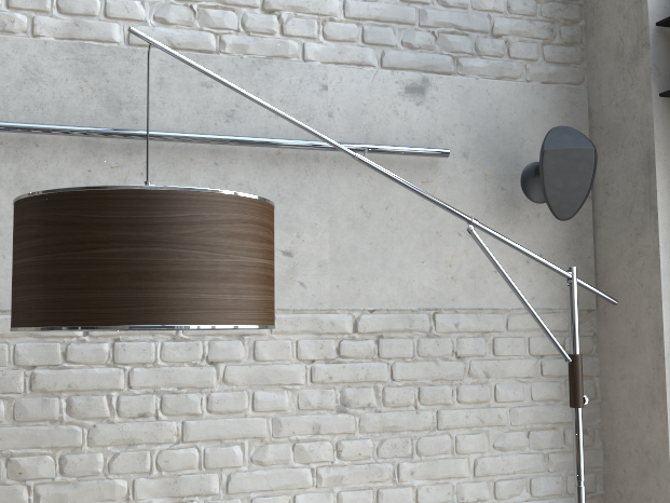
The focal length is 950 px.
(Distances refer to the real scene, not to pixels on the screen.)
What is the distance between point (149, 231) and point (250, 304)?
0.26m

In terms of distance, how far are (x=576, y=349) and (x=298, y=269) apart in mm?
866

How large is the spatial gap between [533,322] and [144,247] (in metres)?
1.77

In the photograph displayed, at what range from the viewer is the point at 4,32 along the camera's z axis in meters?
2.71

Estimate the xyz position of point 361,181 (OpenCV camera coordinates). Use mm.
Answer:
(86, -222, 3046)

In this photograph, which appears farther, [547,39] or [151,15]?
[547,39]

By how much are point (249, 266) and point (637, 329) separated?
1666 mm

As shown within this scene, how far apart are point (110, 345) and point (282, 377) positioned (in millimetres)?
521

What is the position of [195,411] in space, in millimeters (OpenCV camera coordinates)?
(-407, 468, 2799)

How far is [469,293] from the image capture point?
10.3 feet

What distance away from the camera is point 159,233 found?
5.93 feet

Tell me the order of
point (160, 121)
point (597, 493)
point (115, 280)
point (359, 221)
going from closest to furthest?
point (115, 280) < point (160, 121) < point (359, 221) < point (597, 493)

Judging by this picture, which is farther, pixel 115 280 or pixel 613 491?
pixel 613 491

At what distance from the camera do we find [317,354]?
295 cm

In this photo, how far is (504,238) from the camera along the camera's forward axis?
8.84 ft

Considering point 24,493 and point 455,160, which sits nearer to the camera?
point 24,493

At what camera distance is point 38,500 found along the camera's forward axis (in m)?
2.63

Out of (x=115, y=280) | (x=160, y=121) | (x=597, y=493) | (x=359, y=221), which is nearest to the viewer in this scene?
(x=115, y=280)

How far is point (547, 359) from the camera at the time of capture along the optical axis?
10.6ft

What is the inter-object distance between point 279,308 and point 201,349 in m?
0.27

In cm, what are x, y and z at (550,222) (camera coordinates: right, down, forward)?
(74, -10, 328)

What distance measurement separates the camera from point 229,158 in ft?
9.52

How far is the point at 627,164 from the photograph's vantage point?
10.4 ft
